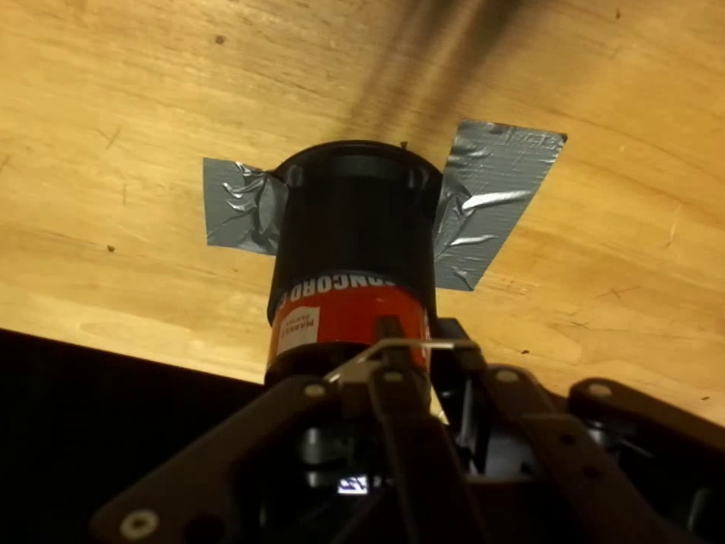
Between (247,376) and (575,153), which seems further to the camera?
(247,376)

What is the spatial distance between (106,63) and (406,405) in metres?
0.200

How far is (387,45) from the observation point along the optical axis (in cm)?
21.9

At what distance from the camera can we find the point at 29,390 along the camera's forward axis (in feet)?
1.876

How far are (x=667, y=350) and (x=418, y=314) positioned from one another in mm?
259

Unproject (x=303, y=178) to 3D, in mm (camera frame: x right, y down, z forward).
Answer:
(-28, -44, 263)

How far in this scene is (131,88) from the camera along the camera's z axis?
238mm

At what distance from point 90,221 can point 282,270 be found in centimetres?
14.6

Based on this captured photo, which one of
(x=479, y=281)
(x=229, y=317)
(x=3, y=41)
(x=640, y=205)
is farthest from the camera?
(x=229, y=317)

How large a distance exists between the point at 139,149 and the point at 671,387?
42.0cm

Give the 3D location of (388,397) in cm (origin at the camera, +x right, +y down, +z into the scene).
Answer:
(0.5, 2.7, 11.9)

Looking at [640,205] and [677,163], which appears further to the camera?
[640,205]

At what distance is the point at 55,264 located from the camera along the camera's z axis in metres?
0.354

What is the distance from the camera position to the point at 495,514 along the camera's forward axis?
89 millimetres

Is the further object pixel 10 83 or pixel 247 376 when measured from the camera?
pixel 247 376

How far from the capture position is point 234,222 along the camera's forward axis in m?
0.308

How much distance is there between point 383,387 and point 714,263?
0.273 metres

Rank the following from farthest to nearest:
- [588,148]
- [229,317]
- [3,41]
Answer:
[229,317] → [588,148] → [3,41]

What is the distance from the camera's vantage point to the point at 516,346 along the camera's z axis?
0.411 meters

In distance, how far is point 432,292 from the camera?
9.85 inches

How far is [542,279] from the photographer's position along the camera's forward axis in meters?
0.342

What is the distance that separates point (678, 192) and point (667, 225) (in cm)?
2.5

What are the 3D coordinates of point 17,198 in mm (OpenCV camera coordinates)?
(-196, -42, 301)
